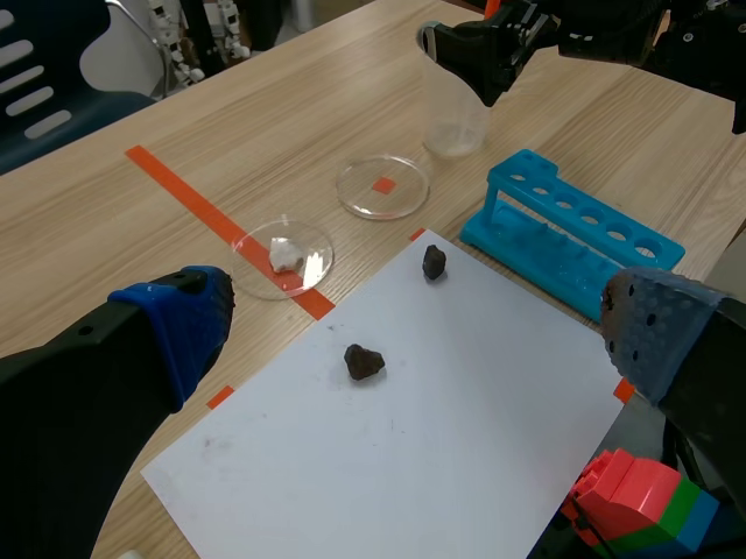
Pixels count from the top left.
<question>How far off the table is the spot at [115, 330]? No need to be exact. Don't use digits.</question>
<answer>two hundred forty-five millimetres</answer>
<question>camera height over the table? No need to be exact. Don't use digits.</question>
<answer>three hundred ten millimetres</answer>
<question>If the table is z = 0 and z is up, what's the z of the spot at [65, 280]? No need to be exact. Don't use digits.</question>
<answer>zero millimetres</answer>
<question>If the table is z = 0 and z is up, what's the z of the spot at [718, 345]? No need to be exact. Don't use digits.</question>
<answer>two hundred forty-one millimetres</answer>
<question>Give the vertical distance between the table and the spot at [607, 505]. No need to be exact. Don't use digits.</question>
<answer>eighteen millimetres</answer>
